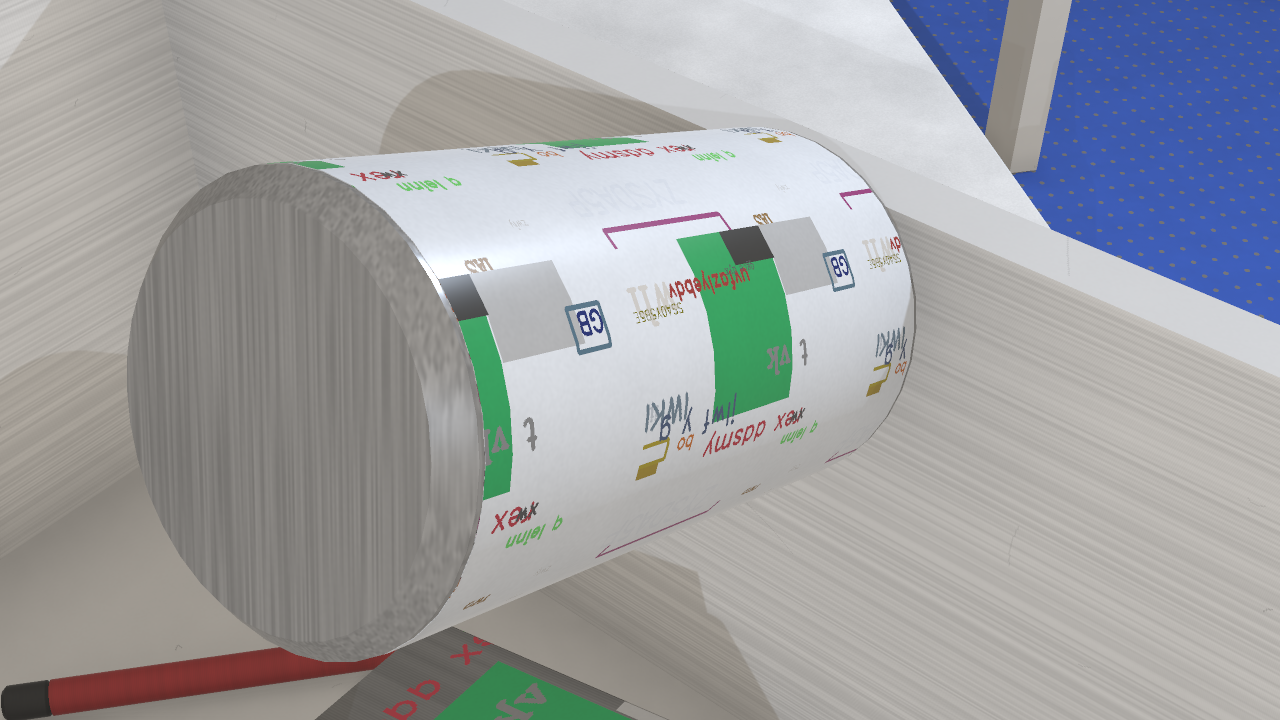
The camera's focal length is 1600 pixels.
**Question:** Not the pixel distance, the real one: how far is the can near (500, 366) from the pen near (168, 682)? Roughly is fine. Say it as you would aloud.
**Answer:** ten inches

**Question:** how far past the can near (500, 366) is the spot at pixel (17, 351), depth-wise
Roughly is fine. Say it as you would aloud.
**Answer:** nine inches

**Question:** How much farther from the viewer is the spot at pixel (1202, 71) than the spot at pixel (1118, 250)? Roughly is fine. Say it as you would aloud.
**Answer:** thirteen inches

